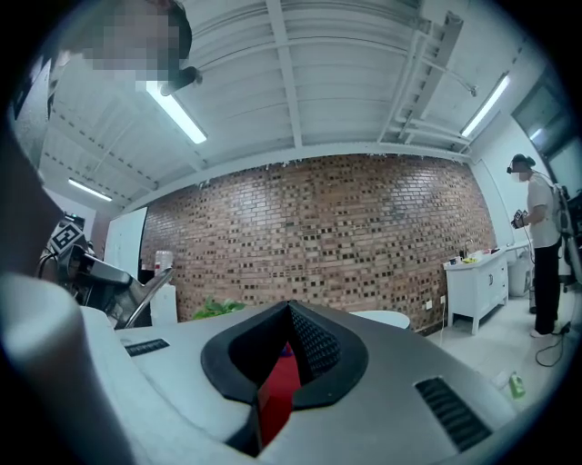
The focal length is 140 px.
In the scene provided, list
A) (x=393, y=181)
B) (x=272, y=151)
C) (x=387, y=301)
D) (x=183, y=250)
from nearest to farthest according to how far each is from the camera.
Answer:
(x=387, y=301) < (x=393, y=181) < (x=183, y=250) < (x=272, y=151)

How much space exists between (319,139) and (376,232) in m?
2.040

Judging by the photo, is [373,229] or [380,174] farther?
[380,174]

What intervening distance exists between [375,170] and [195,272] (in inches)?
132.56

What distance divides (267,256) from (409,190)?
2461mm

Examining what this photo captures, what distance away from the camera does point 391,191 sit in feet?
5.801

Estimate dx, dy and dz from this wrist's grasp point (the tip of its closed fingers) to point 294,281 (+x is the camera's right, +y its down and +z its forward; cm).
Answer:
(10.4, 58.0, 155.2)

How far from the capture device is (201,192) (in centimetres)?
233.6

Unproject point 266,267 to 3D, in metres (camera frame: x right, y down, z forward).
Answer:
(-0.258, 0.473, 1.763)

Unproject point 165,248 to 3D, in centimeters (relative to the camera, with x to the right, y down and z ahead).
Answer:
(-236.2, 32.8, 216.9)

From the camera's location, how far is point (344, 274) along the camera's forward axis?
1.583 metres

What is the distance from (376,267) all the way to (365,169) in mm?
1530

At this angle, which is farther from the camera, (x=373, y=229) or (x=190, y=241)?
(x=190, y=241)

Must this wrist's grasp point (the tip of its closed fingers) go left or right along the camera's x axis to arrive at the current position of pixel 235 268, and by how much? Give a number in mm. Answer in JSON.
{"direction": "left", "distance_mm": 719}

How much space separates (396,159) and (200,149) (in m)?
3.765

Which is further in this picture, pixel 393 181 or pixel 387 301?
pixel 393 181

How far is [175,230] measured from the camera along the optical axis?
2.228 meters

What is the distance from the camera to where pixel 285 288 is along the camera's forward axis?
5.430 ft

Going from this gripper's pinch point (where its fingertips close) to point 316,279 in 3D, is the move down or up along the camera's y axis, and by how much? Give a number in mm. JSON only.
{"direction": "down", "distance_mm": 538}

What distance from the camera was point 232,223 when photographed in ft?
6.672

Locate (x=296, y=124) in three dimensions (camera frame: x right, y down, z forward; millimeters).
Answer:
(152, -1699, 1847)

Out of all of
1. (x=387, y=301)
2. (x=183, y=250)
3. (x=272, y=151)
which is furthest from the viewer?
(x=272, y=151)

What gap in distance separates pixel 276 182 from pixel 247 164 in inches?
28.94

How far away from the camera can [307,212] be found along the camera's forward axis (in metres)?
1.868

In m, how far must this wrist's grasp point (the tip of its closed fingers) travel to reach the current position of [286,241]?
1.702

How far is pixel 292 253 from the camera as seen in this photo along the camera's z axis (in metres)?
1.750

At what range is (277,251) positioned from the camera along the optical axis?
5.884ft
